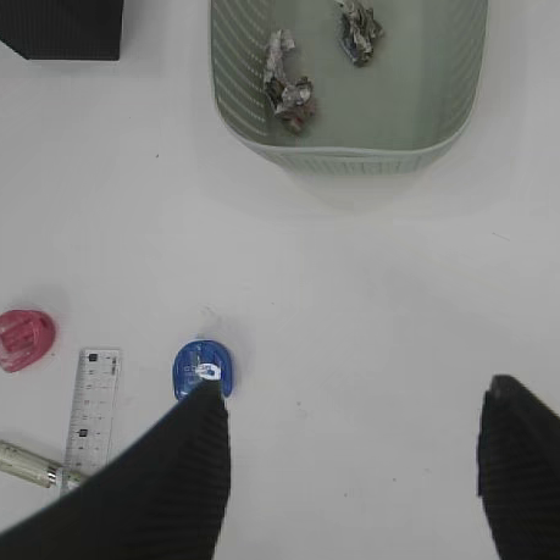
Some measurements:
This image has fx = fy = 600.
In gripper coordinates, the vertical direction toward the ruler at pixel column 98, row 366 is down.
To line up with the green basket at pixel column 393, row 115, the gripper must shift right.
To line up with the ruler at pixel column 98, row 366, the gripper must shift left.
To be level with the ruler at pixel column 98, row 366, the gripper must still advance 25.6 centimetres.
